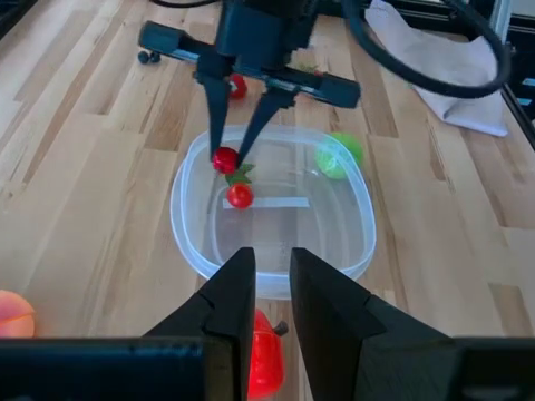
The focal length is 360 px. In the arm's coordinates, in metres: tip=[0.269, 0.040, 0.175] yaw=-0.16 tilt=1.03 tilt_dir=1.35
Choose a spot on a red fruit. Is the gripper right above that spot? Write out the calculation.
Red fruit: at (262, 355)
Spot straight below the gripper: (235, 396)
Offset right in the picture ≈ 0.016 m
Offset up in the picture ≈ 0.021 m
Picture right, in the arm's axes = (cos(yaw), sin(yaw)) = (cos(-0.16), sin(-0.16)) = (0.987, -0.159)
Picture up, in the arm's axes = (-sin(yaw), cos(yaw)) = (0.159, 0.987)
Move = offset right · picture right + offset up · picture up = 0.016 · (0.987, -0.159) + 0.021 · (0.159, 0.987) = (0.019, 0.018) m
Goal = tip + move = (0.269, 0.040) + (0.019, 0.018) = (0.288, 0.058) m
Distance to move = √(0.019² + 0.018²) = 0.026 m
Lined up (within 0.02 m)? 0.026 ≥ 0.02, so no
